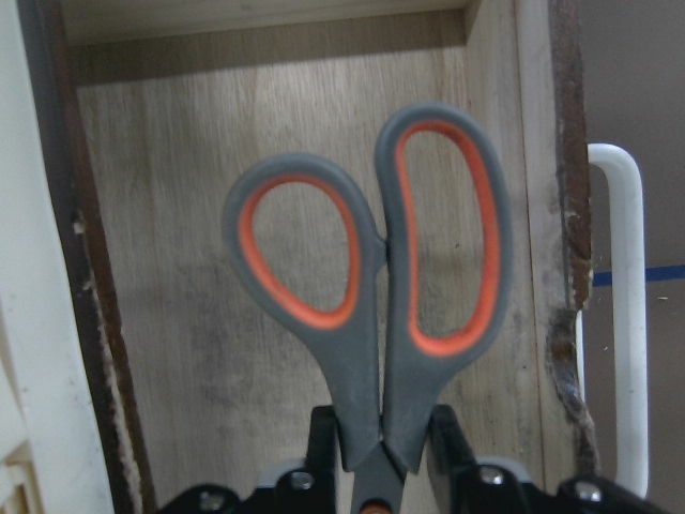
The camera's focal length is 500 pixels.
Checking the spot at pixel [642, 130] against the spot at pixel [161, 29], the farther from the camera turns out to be the spot at pixel [642, 130].
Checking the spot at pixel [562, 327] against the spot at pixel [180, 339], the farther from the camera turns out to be the spot at pixel [180, 339].
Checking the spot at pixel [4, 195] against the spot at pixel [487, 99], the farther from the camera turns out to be the spot at pixel [487, 99].
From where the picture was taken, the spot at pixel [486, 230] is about 14.4cm away.
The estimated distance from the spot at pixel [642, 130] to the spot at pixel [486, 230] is 27.2cm.
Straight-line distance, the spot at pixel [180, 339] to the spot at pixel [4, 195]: 12.3cm.
